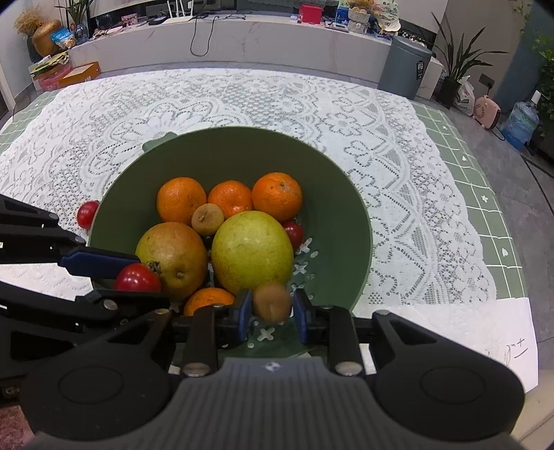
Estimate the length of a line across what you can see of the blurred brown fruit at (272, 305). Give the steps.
True span ≈ 2.3 cm
Opposite edges: (272, 282), (272, 322)
Apparent span = 322 - 282 = 40 px
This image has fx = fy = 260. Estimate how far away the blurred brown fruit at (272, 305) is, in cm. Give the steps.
Depth = focal length · true span / apparent span = 260 · 2.3 / 40 = 14.9 cm
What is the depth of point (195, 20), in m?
1.187
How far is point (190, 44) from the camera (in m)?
1.316
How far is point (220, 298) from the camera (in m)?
0.181
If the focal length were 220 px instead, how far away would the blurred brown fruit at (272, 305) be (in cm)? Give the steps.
Depth = focal length · true span / apparent span = 220 · 2.3 / 40 = 12.6 cm
